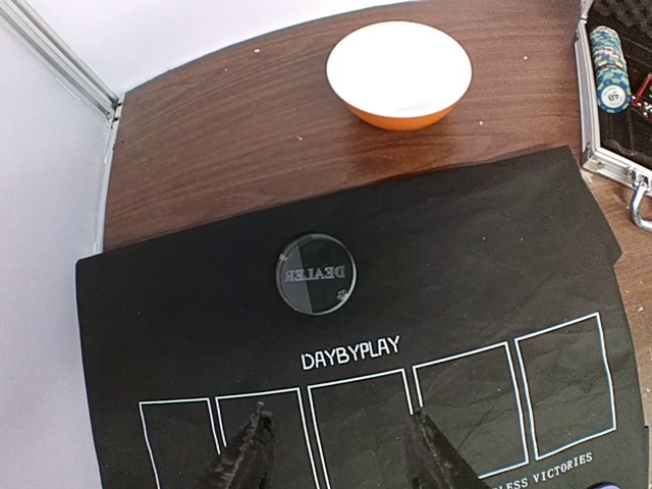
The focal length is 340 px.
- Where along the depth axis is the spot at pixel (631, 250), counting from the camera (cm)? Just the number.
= 22.2
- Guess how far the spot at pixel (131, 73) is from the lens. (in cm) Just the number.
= 37.3
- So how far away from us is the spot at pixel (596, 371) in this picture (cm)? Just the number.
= 19.4
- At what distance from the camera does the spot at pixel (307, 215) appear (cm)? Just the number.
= 27.0
